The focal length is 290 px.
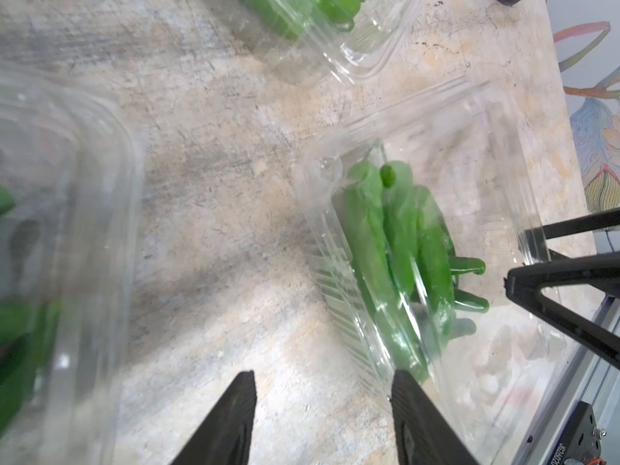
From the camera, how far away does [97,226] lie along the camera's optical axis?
0.121m

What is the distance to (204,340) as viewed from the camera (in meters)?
0.139

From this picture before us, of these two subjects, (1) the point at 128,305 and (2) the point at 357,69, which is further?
(2) the point at 357,69

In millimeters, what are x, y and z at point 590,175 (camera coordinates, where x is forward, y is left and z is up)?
(415, -428, 82)

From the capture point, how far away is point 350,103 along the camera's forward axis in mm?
183

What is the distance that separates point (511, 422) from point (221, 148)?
1.117 feet

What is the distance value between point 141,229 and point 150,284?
0.022 meters

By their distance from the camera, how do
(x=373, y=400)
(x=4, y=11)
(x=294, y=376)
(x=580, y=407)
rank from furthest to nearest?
(x=580, y=407), (x=373, y=400), (x=294, y=376), (x=4, y=11)

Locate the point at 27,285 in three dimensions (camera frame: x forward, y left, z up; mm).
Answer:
(111, 102, -18)

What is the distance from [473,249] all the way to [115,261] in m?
0.251

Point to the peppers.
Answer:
(395, 232)

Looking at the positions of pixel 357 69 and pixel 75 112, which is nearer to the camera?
pixel 75 112

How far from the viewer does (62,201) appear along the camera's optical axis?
11.7 centimetres

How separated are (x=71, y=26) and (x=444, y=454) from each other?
0.183 m

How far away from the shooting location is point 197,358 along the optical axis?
13.8 cm

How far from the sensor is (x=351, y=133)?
0.182 m

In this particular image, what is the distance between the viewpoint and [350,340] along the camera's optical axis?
177 millimetres

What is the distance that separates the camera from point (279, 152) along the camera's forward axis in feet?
0.522
